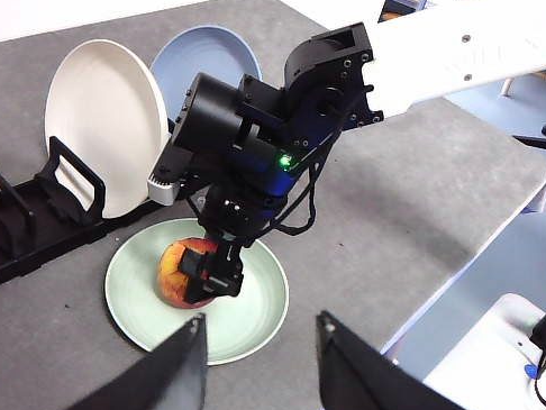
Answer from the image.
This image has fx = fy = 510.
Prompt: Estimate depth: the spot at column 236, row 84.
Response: roughly 67.4 cm

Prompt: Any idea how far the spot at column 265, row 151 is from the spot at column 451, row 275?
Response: roughly 40.4 cm

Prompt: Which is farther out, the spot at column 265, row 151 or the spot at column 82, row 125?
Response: the spot at column 82, row 125

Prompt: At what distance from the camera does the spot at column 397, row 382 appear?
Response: roughly 9.1 cm

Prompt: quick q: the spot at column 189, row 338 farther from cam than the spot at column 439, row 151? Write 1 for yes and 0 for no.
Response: 0

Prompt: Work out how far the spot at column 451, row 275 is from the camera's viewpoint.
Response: roughly 68.0 cm

